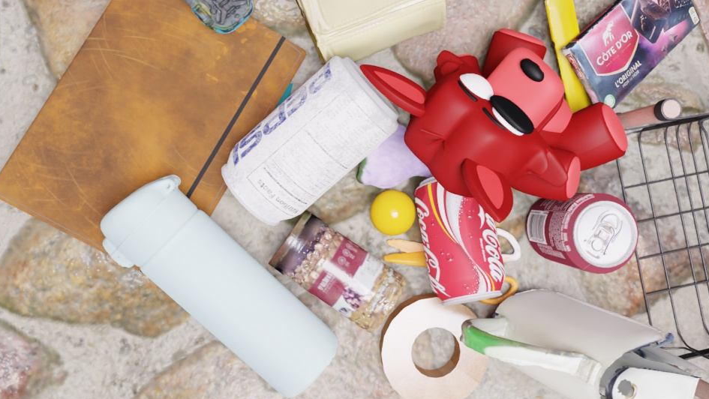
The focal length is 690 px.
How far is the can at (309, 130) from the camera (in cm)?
56.3
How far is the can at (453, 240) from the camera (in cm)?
58.6
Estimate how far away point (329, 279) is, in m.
0.558
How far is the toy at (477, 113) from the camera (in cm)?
54.5
